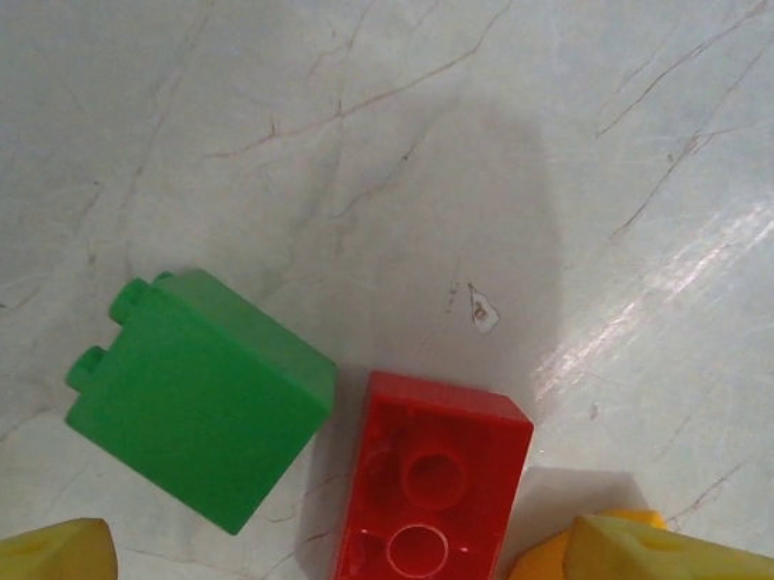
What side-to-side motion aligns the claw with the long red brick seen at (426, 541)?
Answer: right by 2 cm
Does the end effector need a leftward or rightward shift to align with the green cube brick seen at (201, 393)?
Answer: left
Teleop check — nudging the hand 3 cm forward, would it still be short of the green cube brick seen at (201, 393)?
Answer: nope
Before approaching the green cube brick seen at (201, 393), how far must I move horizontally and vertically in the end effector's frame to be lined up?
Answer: left by 2 cm; up by 2 cm
